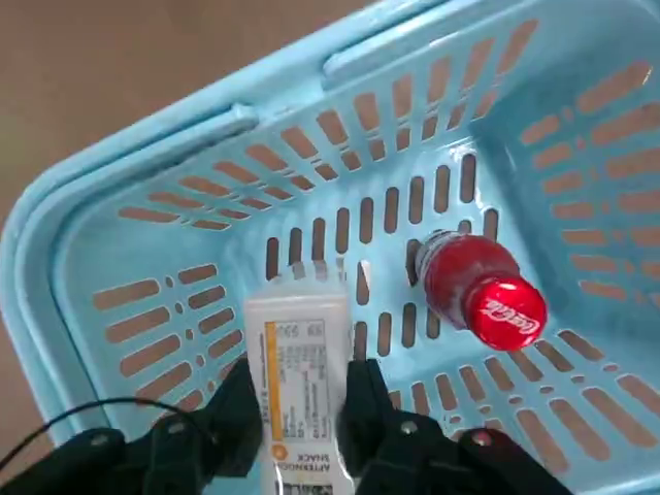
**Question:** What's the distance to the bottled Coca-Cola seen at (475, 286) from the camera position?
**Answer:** 15.2 cm

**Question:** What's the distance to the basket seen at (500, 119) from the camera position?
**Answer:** 28.5 cm

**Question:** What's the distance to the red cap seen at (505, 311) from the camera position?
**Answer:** 14.1 cm

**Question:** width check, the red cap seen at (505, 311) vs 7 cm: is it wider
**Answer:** no

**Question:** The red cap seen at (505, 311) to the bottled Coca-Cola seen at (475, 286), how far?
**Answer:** 1.5 cm

